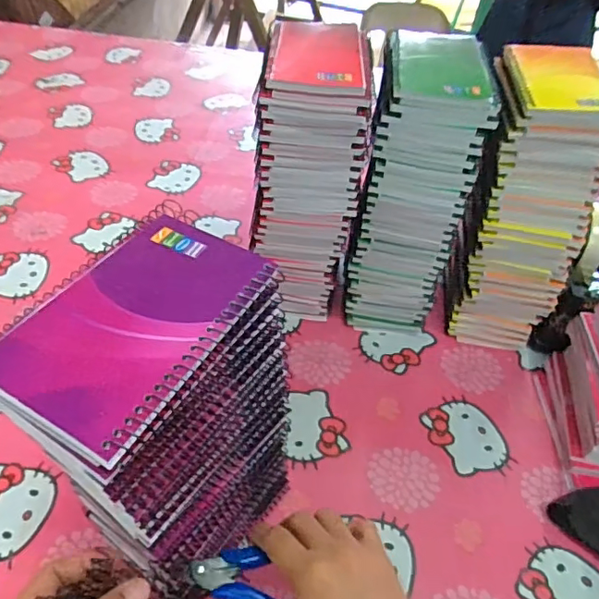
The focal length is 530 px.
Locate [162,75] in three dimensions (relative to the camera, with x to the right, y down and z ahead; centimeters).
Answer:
(-26.9, -44.0, 104.8)

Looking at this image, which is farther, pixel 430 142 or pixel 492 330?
pixel 492 330

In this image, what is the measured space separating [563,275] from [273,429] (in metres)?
0.339

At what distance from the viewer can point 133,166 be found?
82.9cm

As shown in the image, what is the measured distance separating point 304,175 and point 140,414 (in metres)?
0.317

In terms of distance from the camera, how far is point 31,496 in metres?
0.475

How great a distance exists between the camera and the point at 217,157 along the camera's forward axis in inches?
33.41

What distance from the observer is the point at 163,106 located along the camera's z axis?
3.154 feet

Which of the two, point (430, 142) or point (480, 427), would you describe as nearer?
point (430, 142)

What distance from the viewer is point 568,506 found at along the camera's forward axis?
0.486 meters

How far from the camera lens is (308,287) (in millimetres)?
599

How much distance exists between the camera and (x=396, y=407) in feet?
1.846

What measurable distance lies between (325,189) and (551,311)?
0.288 meters

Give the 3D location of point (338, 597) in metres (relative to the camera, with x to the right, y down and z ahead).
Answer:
(0.022, 0.170, 0.305)

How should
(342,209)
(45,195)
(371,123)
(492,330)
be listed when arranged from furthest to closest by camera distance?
(45,195)
(492,330)
(342,209)
(371,123)

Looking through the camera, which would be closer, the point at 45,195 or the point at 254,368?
the point at 254,368

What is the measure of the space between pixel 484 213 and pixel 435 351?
0.180 m

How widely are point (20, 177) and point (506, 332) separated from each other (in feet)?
2.303

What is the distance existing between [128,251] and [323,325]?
0.370 meters

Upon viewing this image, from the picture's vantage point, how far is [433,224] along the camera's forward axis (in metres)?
0.516

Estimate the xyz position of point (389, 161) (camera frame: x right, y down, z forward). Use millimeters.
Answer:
(81, -124, 478)

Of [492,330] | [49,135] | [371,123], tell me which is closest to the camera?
[371,123]

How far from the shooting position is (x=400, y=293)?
23.34 inches
